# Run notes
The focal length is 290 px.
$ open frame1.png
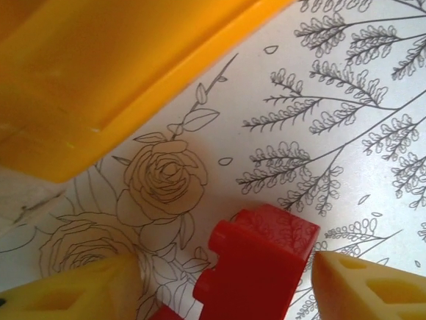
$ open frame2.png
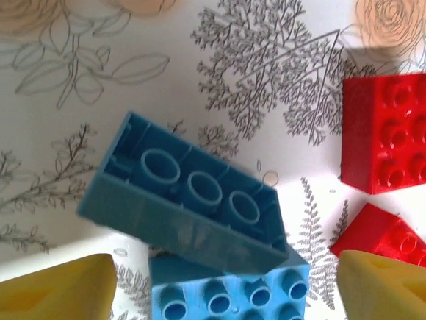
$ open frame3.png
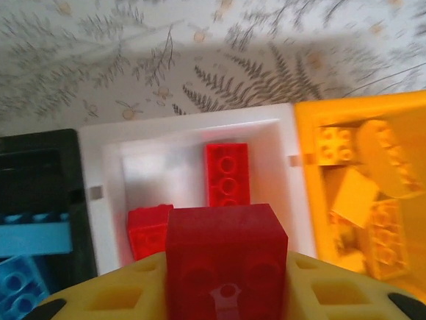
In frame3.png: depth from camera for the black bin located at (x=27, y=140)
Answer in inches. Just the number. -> 5.7
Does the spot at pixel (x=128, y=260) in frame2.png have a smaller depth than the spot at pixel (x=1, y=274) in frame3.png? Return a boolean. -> True
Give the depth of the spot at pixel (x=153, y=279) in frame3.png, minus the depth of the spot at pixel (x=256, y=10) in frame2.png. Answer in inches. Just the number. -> -1.3
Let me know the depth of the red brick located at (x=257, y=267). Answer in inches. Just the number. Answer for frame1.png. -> 2.7
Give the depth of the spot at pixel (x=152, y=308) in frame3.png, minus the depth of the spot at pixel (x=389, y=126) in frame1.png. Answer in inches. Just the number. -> -1.1
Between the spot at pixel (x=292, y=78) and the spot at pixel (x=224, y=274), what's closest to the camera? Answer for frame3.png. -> spot at pixel (x=224, y=274)
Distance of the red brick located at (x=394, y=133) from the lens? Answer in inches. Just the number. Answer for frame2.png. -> 4.3
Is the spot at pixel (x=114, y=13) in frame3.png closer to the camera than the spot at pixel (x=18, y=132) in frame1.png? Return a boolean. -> False
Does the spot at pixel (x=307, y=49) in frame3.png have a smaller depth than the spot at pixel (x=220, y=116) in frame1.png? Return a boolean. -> False
